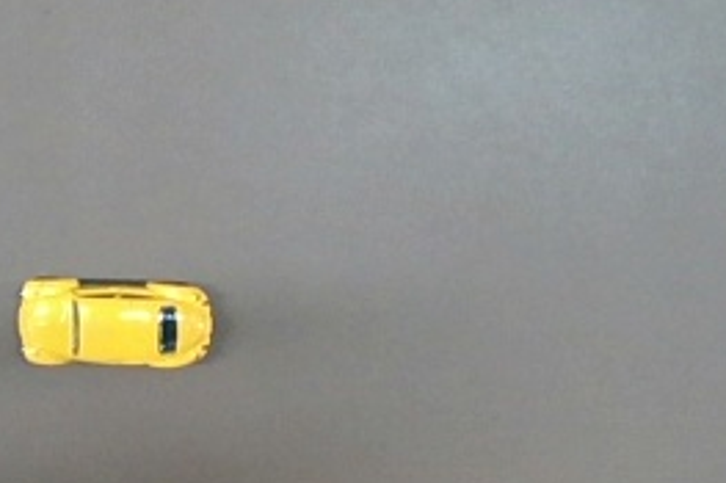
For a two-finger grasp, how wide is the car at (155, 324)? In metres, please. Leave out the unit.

0.044

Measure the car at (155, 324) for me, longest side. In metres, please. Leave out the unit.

0.103

